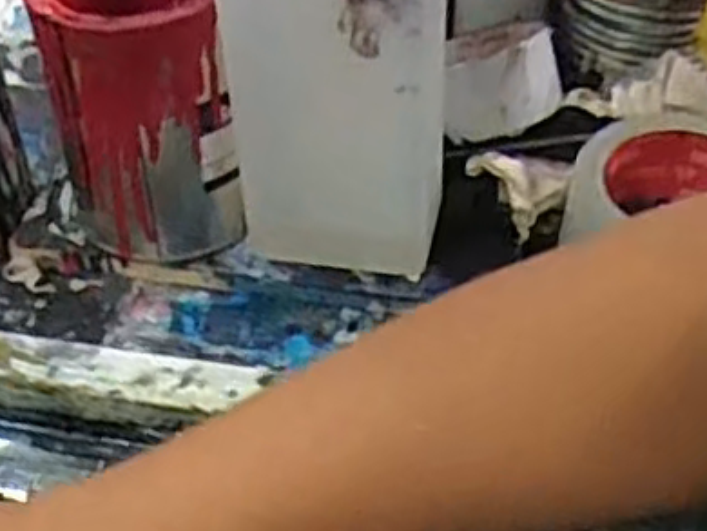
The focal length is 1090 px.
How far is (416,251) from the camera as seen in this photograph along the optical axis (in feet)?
1.830

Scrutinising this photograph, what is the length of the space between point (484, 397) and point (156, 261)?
303 mm

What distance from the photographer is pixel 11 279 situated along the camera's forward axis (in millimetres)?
595

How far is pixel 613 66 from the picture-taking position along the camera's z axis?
665 millimetres

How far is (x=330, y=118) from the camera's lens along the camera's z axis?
513mm

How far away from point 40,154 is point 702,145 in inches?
15.29

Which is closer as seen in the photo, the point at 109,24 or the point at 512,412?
the point at 512,412

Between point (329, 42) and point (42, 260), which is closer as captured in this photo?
point (329, 42)

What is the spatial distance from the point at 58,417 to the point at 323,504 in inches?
8.74

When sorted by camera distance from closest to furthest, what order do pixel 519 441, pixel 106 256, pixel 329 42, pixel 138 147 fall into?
pixel 519 441 < pixel 329 42 < pixel 138 147 < pixel 106 256

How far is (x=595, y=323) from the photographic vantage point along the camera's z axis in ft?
1.051

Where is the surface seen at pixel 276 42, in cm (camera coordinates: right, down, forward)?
(-3.5, -10.0, 49.1)

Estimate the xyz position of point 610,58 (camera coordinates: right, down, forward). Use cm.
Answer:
(15.1, -12.2, 66.3)

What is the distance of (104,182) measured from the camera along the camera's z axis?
55.0 centimetres

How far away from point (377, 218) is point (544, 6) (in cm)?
21.0

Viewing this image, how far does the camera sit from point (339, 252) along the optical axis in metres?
0.567

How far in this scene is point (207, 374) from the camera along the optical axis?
48.7 cm

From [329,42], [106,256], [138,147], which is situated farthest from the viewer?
[106,256]

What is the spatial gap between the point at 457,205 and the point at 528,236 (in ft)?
0.130

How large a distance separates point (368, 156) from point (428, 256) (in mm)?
69

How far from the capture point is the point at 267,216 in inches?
22.10

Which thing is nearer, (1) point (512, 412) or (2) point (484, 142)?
(1) point (512, 412)

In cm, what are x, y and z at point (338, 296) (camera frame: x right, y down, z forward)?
(-0.8, 1.6, 56.8)
